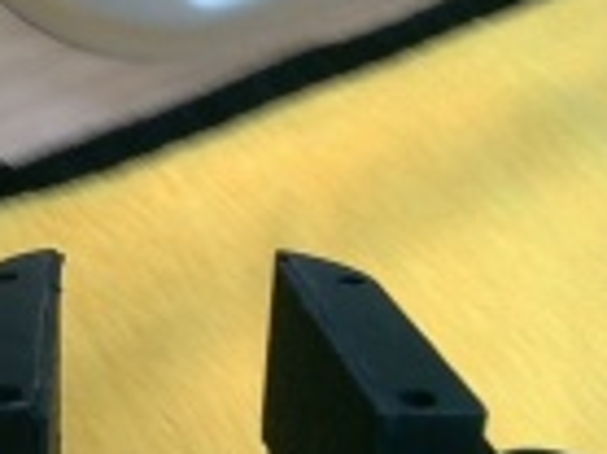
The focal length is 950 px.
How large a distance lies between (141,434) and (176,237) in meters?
0.04

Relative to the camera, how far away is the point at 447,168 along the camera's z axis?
0.21 m

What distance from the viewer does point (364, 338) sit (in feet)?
0.29

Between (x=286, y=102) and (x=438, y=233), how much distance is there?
0.04 meters

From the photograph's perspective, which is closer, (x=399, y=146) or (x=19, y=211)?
(x=19, y=211)

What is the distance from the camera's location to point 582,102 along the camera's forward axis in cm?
24.0

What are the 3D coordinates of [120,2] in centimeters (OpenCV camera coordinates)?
(-3.5, -4.2, 17.8)

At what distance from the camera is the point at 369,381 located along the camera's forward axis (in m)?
0.08

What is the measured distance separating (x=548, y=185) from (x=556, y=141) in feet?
0.05

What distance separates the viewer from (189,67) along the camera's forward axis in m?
0.20

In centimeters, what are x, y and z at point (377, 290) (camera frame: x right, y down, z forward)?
(0.7, 0.6, 9.9)

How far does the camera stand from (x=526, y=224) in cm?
20.7

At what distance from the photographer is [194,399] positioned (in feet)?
0.49

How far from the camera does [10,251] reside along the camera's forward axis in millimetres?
152

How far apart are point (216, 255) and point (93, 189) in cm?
2.5

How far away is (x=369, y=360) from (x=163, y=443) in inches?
2.69

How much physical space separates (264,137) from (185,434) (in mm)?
69

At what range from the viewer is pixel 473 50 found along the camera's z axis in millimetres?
236

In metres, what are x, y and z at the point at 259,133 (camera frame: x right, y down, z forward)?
(-0.009, -0.019, 0.192)
